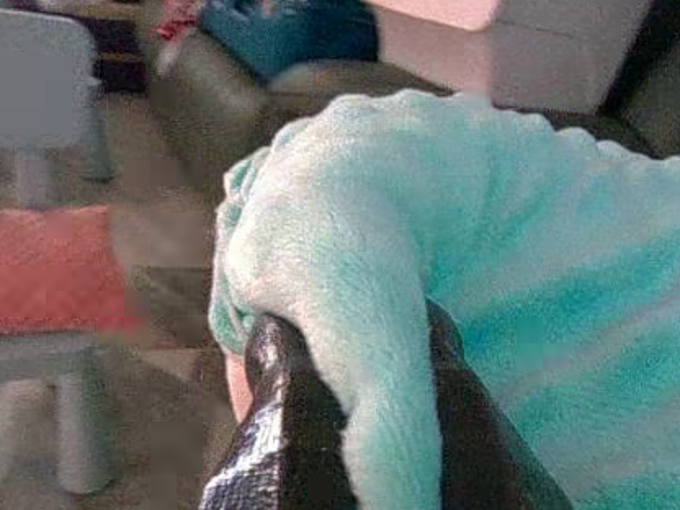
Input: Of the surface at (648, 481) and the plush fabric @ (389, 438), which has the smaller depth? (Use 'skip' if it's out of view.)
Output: The plush fabric @ (389, 438)
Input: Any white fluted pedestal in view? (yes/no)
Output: No
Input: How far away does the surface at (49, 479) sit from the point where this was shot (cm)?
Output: About 106.7 cm
